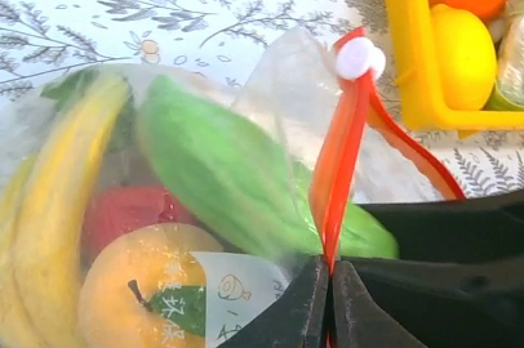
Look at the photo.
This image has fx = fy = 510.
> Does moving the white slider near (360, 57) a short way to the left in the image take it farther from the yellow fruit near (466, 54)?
yes
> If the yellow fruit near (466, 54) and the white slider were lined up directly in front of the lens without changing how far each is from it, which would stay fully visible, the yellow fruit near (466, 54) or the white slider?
the white slider
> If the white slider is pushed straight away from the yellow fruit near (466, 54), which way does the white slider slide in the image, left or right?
left
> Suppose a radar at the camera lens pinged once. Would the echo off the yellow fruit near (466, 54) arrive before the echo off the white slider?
no
